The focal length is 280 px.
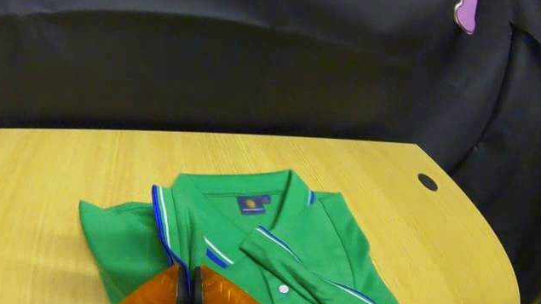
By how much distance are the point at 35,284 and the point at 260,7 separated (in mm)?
404

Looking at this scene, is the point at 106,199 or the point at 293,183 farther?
the point at 293,183

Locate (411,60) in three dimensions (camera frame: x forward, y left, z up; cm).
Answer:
(44.1, -28.1, 19.1)

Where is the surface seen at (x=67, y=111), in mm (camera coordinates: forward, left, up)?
(288, 267, 68)

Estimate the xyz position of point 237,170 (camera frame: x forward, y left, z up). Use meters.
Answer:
(0.332, 0.040, -0.026)

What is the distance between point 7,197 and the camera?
17.0cm

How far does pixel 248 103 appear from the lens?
394 mm

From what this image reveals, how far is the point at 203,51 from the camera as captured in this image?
0.32 m

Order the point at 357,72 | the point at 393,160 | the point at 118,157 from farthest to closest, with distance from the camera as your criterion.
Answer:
the point at 393,160 → the point at 357,72 → the point at 118,157

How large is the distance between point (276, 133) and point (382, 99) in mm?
229

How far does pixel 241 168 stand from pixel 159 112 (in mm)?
144

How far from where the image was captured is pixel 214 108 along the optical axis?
0.38 metres

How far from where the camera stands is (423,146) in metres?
0.66

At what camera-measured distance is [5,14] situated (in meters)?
0.17

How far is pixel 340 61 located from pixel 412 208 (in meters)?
0.27

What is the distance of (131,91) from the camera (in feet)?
1.02

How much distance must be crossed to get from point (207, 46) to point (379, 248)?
342 mm

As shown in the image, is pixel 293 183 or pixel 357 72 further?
pixel 357 72

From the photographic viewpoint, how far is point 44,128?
0.29m

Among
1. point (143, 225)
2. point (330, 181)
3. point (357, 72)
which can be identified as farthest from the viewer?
point (357, 72)

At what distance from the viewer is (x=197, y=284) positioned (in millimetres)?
113

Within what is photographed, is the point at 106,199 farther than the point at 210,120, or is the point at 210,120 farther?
the point at 210,120

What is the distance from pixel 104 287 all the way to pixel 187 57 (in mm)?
301
